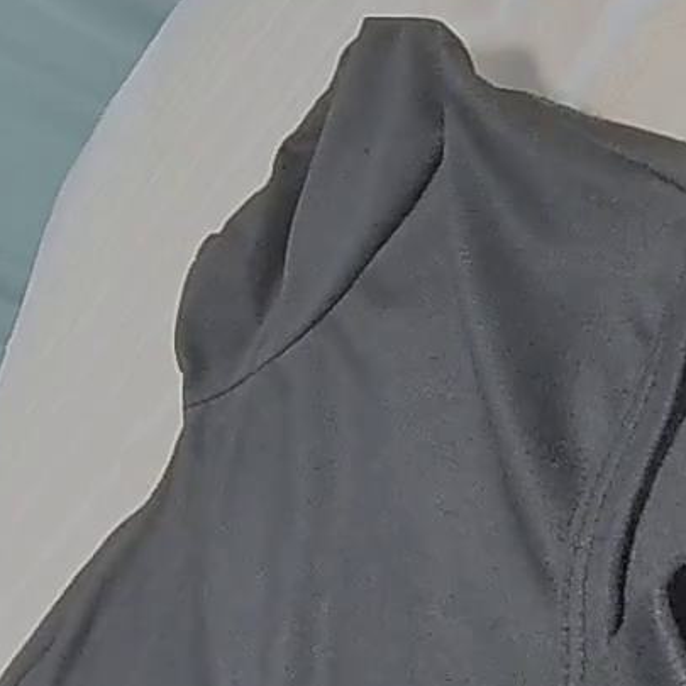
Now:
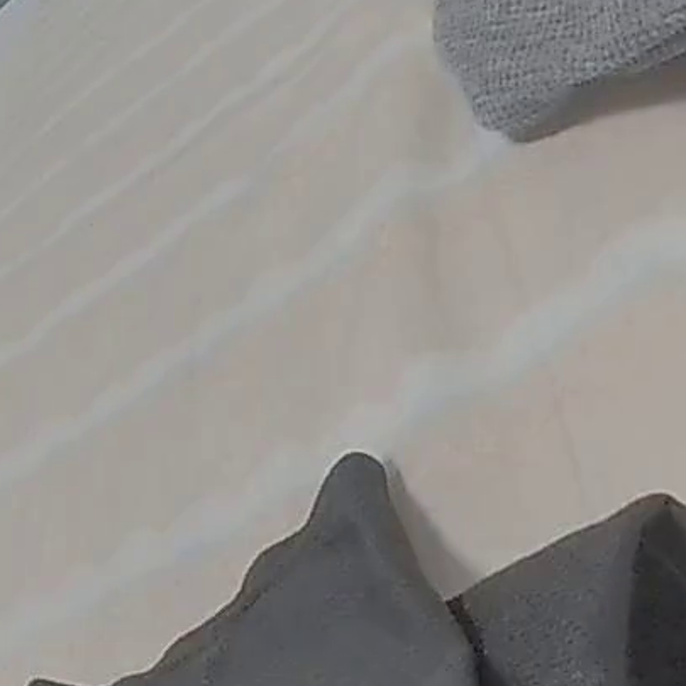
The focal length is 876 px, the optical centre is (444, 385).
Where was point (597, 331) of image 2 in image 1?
[606, 68]
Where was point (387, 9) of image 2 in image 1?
out of view
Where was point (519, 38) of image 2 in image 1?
out of view
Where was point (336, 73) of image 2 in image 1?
out of view
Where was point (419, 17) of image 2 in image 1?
out of view
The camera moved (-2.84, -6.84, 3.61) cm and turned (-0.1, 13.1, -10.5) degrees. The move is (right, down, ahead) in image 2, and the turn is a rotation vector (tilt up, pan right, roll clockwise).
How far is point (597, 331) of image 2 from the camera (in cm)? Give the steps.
Match in image 1: (606, 68)
Lens distortion: too large to triangulate
Depth by eye ≈ 19.5 cm
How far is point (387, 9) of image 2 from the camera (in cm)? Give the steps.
Match in image 1: out of view, so can't triangulate
Depth by eye ≈ 34.3 cm
